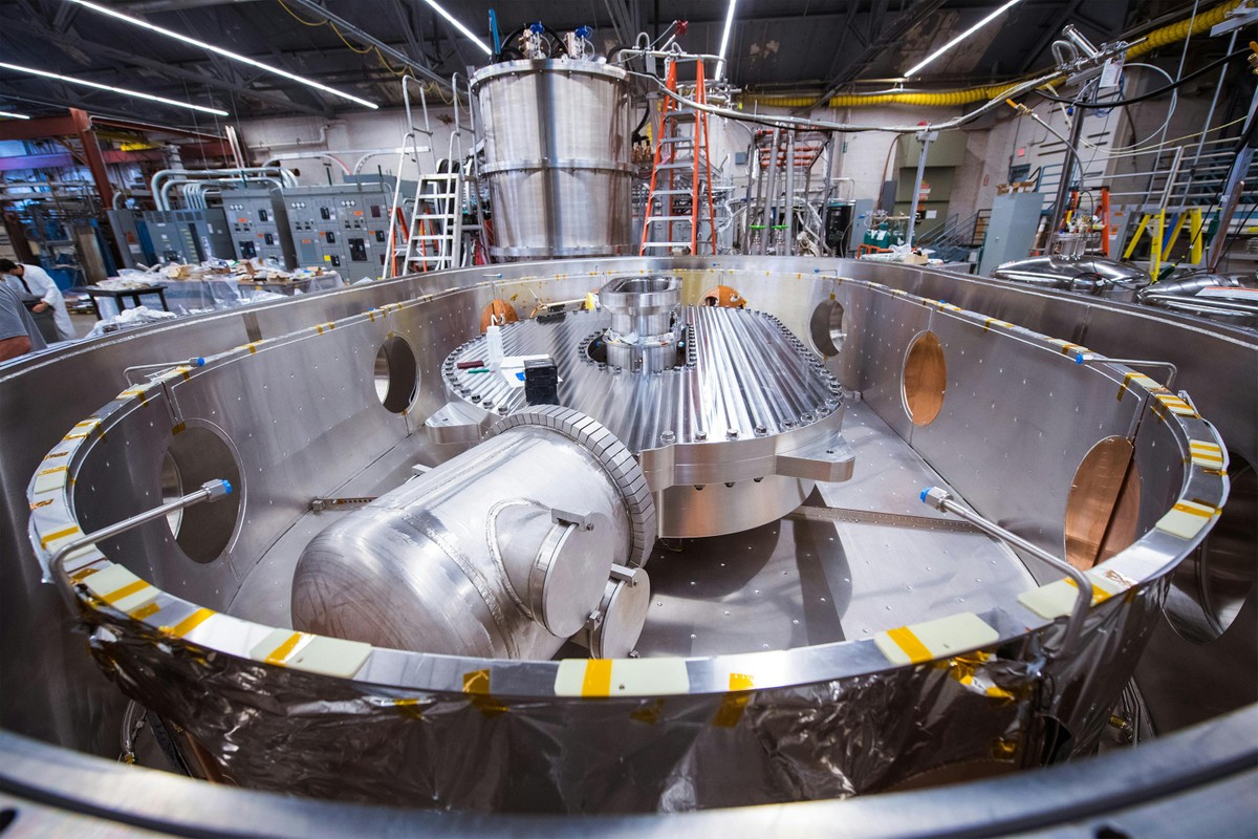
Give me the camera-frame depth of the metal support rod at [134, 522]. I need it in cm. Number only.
172.2
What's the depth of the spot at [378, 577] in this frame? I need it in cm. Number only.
194.1
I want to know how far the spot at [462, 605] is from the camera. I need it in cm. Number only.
201.1
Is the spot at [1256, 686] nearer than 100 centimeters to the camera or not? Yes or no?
no
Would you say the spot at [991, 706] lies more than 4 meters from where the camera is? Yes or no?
no
